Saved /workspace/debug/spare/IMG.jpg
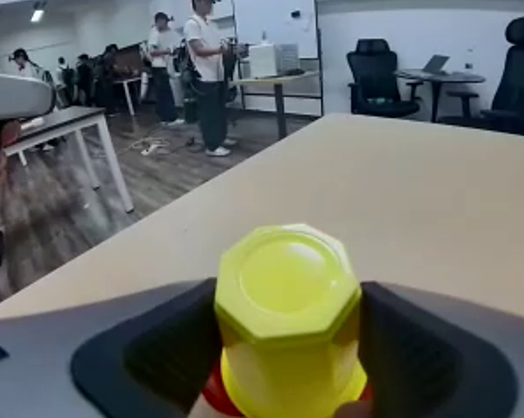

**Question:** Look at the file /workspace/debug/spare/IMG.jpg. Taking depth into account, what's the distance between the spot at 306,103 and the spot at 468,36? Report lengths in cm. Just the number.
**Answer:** 195

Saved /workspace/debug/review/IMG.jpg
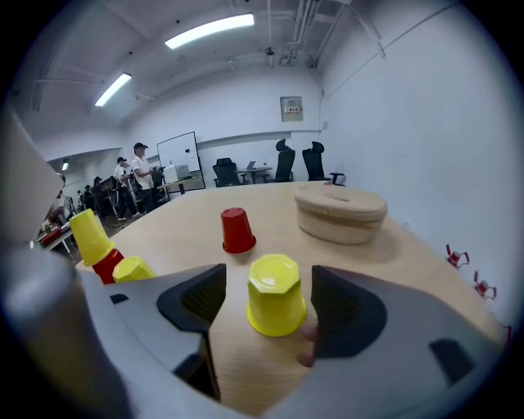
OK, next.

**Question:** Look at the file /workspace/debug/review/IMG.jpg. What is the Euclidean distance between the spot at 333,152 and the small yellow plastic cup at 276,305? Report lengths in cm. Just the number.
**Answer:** 260

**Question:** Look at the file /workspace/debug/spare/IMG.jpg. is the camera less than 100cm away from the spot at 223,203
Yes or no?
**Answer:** Yes

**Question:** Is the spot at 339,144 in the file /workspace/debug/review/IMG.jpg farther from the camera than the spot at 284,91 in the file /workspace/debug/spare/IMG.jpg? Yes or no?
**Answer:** No

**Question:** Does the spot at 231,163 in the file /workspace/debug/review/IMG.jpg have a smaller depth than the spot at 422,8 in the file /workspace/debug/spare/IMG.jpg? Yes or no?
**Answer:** No

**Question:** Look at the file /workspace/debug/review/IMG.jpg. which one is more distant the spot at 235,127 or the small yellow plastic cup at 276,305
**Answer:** spot at 235,127

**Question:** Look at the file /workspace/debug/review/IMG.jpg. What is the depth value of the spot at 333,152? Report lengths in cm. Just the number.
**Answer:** 206

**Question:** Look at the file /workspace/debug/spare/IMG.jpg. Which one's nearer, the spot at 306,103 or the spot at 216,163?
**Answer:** spot at 216,163

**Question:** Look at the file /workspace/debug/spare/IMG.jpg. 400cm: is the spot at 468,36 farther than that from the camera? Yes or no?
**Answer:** No

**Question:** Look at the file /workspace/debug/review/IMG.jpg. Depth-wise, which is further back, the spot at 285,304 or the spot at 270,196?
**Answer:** spot at 270,196

